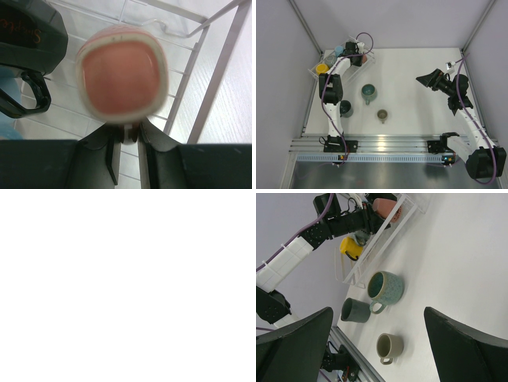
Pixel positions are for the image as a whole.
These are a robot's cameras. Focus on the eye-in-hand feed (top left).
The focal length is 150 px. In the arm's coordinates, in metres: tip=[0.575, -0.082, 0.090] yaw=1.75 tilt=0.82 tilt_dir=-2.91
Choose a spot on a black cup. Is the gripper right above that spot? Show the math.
Black cup: at (27, 39)
Going straight down, the gripper lands at: (132, 106)
Gap right in the picture ≈ -0.069 m
Gap up in the picture ≈ 0.061 m
Picture right, in the arm's axes = (cos(yaw), sin(yaw)) = (cos(1.75), sin(1.75)) = (-0.178, 0.984)
Picture up, in the arm's axes = (-sin(yaw), cos(yaw)) = (-0.984, -0.178)
Move = gap right × picture right + gap up × picture up = -0.069 × (-0.178, 0.984) + 0.061 × (-0.984, -0.178) = (-0.048, -0.079) m
Goal = tip + move = (0.575, -0.082) + (-0.048, -0.079) = (0.527, -0.161) m
Length of the move = √((-0.048)² + (-0.079)²) = 0.092 m
Lined up (within 0.02 m)? 0.092 ≥ 0.02, so no
